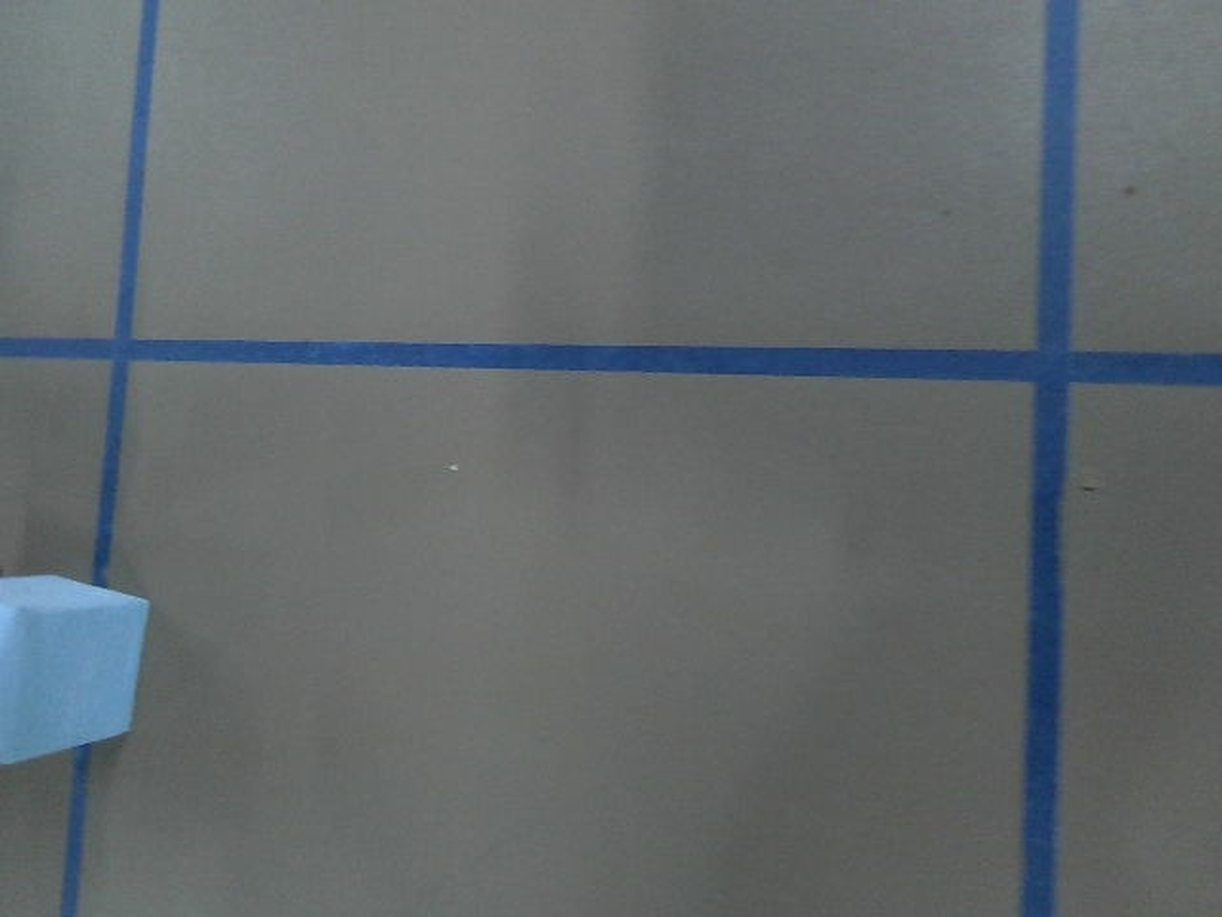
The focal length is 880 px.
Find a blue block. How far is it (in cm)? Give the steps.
Position in the image: (69, 635)
Endpoints: (74, 581), (74, 746)
Size in pixels = 746 - 581 = 165 px
Real size ≈ 7.1 cm
Distance from the camera = focal length × real size / size in pixels = 880 × 7.1 / 165 = 37.9 cm
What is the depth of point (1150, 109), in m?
0.279
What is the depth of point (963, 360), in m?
0.292
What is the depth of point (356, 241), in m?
0.375
